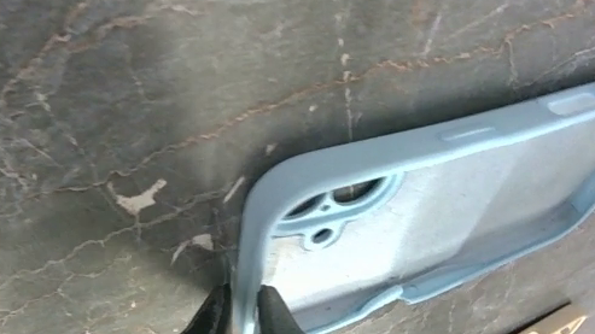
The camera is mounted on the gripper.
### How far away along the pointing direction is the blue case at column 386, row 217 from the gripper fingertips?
0.021m.

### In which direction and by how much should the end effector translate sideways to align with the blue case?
0.042m right.

